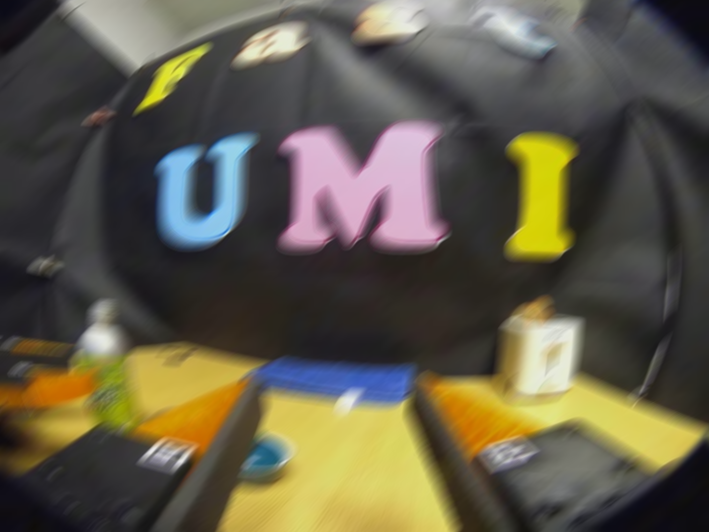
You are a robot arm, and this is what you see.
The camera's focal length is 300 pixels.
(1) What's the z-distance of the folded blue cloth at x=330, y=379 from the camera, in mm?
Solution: about 551 millimeters
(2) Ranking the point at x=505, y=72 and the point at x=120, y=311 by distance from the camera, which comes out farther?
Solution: the point at x=120, y=311
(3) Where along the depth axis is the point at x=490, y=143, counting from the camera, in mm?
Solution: about 523 millimeters
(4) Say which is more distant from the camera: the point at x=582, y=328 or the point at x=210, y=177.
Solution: the point at x=210, y=177
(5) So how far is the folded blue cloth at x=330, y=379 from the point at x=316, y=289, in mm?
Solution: about 223 millimeters
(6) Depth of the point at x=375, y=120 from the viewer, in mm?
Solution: about 596 millimeters
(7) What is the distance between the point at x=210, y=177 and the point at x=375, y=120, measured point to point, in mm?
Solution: about 461 millimeters
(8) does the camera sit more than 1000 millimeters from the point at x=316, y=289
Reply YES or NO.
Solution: NO
